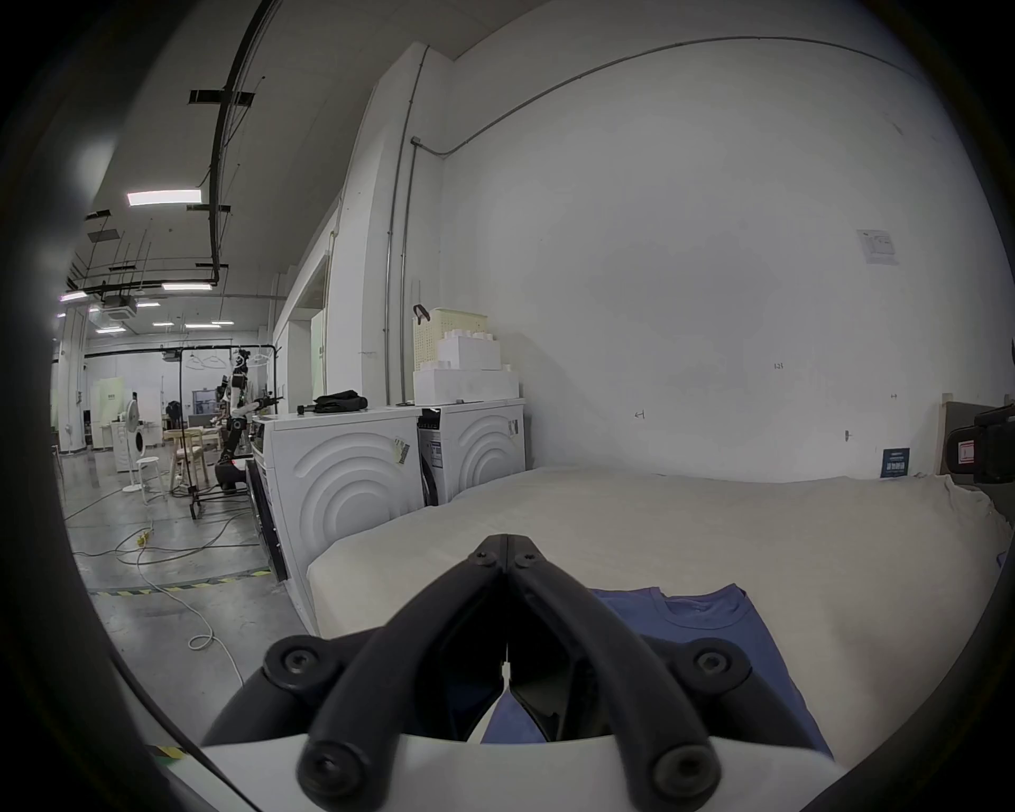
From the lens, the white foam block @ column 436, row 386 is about 119 cm away.
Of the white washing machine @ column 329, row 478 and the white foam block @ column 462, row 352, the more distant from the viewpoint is the white foam block.
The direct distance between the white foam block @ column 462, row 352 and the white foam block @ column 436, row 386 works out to 22 cm.
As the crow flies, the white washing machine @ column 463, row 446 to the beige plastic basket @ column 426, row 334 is 65 cm.
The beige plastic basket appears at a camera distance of 150 cm.
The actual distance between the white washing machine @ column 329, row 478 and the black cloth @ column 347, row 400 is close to 41 cm.
